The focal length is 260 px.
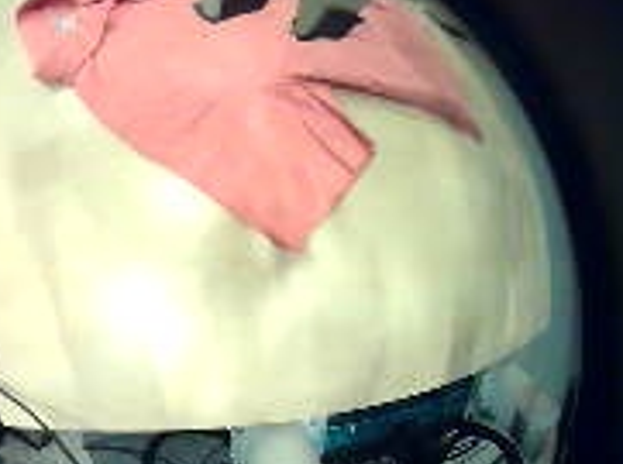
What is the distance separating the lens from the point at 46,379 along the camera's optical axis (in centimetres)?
15.7

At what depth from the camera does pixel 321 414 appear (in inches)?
11.32

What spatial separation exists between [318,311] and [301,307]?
19 mm

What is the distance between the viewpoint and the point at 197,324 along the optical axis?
235 mm

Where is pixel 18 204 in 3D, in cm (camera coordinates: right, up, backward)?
(-28.9, 6.7, -16.9)

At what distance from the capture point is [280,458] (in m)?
0.224

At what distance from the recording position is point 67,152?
197 mm

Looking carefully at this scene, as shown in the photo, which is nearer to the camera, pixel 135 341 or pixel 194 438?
pixel 135 341

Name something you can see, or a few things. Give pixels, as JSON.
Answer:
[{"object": "shirt", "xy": [239, 84]}]

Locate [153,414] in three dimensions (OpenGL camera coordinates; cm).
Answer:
(-15.5, -20.7, -21.1)

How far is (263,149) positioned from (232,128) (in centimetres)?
3.5

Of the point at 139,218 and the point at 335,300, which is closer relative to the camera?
the point at 139,218

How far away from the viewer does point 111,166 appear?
0.214m

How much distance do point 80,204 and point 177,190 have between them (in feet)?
0.334

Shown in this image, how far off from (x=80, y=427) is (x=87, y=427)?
1.2 cm

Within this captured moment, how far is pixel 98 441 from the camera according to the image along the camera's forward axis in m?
0.298

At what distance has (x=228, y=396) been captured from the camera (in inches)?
9.66
